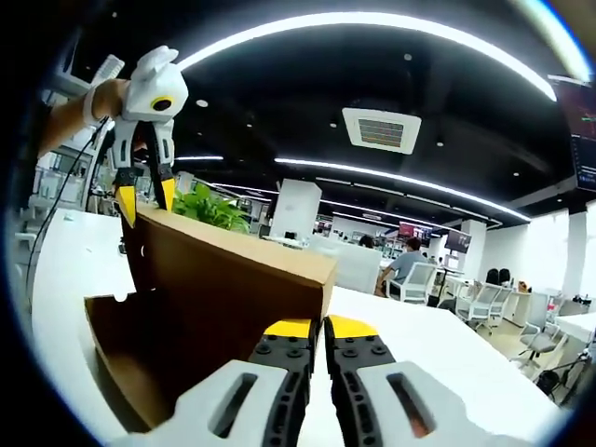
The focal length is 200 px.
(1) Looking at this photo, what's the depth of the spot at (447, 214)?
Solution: It's about 458.9 cm away.
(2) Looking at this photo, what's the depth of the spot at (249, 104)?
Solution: It's about 247.8 cm away.
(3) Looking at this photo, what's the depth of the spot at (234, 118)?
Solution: It's about 289.3 cm away.
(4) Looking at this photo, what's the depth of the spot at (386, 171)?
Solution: It's about 362.8 cm away.
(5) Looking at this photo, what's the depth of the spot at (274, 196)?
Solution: It's about 494.3 cm away.
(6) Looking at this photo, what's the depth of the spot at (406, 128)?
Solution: It's about 201.0 cm away.
